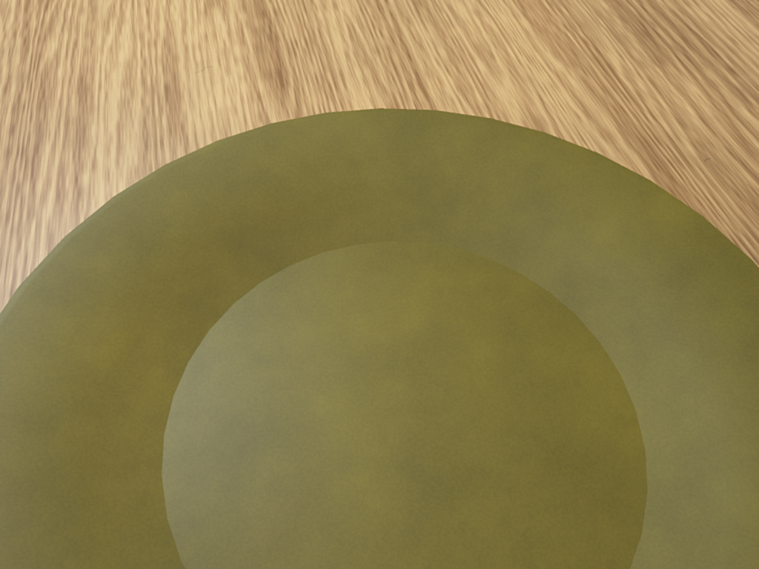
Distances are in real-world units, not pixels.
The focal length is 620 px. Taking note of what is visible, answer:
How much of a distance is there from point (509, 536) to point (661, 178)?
17.6 cm

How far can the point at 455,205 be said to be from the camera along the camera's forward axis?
24.8 centimetres

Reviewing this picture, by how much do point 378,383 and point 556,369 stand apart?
61mm

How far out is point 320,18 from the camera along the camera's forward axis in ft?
1.124

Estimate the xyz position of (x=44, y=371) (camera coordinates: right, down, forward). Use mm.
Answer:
(-104, 27, 191)

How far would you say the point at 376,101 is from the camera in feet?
0.986

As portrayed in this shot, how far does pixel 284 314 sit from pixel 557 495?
0.108 m

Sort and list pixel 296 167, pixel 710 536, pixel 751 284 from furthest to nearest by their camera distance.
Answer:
pixel 296 167
pixel 751 284
pixel 710 536

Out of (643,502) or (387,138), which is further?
(387,138)

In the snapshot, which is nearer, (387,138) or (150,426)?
(150,426)

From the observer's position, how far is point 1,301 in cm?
22.8

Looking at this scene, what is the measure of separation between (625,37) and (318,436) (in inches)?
10.97

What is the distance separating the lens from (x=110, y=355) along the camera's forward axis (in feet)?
0.664

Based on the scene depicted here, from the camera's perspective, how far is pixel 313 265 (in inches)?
9.26

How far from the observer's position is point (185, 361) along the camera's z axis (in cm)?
20.9

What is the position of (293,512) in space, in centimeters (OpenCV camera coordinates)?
(-2.5, 6.7, 18.1)

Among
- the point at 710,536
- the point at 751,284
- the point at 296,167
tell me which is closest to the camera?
the point at 710,536

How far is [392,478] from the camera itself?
7.38 inches

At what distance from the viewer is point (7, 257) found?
24.0cm

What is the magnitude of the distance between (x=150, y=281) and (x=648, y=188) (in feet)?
0.615

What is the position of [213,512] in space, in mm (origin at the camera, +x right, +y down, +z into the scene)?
(-49, 67, 181)

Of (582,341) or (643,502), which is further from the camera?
(582,341)

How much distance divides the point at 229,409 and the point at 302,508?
41mm
